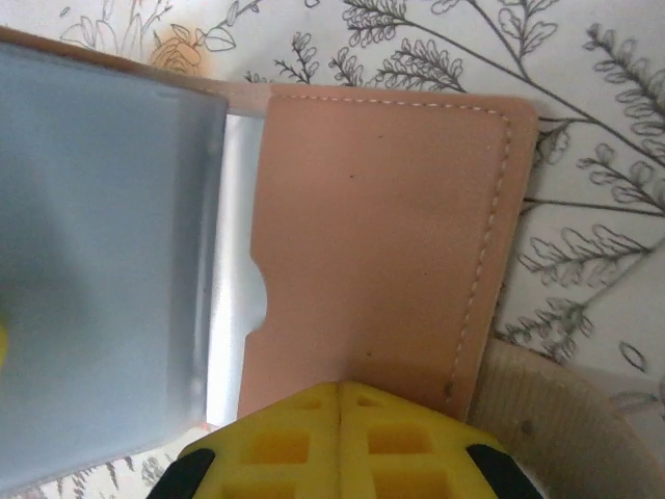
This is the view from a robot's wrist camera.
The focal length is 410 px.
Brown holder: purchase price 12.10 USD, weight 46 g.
Question: The spot at <375, 55> — depth?
Answer: 3.3 in or so.

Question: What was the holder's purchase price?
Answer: The holder's purchase price was 12.10 USD.

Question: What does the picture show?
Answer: An open brown holder with clear plastic sleeves lies on a white fabric with a leafy line-drawn pattern, with a yellow gripper at the bottom edge.

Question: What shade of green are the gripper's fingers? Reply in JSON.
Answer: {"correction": "The gripper's fingers are not green", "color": "yellow"}

Question: Tell me how far into the scene the card holder at <384, 230> sits, measured from the camera.
Answer: Maybe 3.2 in.

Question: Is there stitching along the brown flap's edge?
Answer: Yes, light-coloured stitching.

Question: Tell me the distance from the camera to the spot at <627, 300>.
Answer: 2.5 in from the camera.

Question: Of the two, the spot at <7, 180> and the spot at <104, 456>, which one is farther back?
Answer: The spot at <104, 456> is further.

